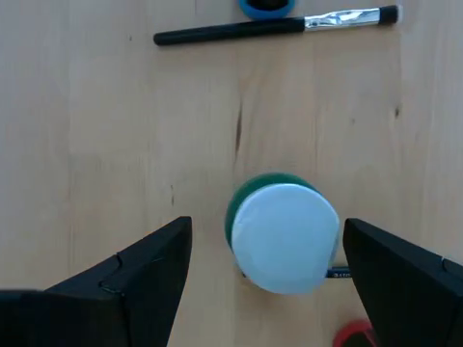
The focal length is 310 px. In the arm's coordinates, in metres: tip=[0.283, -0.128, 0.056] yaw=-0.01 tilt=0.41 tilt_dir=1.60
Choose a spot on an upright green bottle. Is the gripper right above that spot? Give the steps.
Upright green bottle: at (283, 234)
Going straight down, the gripper lands at: (267, 231)
Error right in the image ≈ 0.001 m
Error up in the image ≈ 0.003 m
Image right, in the arm's axes = (cos(yaw), sin(yaw)) = (cos(-0.01), sin(-0.01)) = (1.000, -0.010)
Image up, in the arm's axes = (-sin(yaw), cos(yaw)) = (0.010, 1.000)
Move = error right * image right + error up * image up = 0.001 * (1.000, -0.010) + 0.003 * (0.010, 1.000) = (0.001, 0.003) m
Target = tip + move = (0.283, -0.128) + (0.001, 0.003) = (0.284, -0.125) m
Distance to move = sqrt(0.001^2 + 0.003^2) = 0.003 m
Lined up (within 0.02 m)? 0.003 < 0.02, so yes
